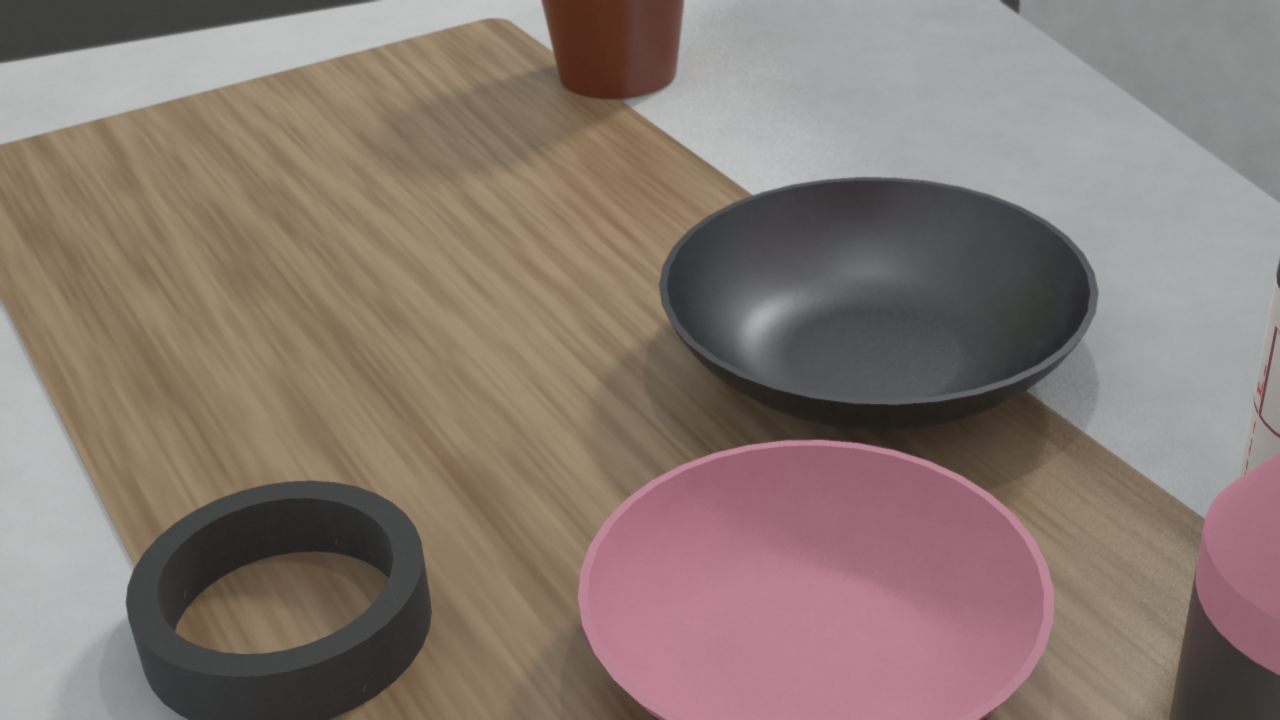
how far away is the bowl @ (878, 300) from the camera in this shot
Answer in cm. Approx. 70.0 cm
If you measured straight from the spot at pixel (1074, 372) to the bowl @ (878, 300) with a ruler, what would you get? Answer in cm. Approx. 8.7 cm
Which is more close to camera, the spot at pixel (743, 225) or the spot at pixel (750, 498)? The spot at pixel (750, 498)
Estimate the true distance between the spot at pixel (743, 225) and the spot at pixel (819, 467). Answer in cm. Approx. 16.0 cm
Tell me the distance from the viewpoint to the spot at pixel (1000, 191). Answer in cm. Approx. 78.4 cm
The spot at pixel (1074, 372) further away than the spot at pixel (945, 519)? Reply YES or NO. YES
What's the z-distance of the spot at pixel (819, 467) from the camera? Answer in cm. Approx. 57.5 cm
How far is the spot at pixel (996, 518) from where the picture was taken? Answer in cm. Approx. 54.1 cm
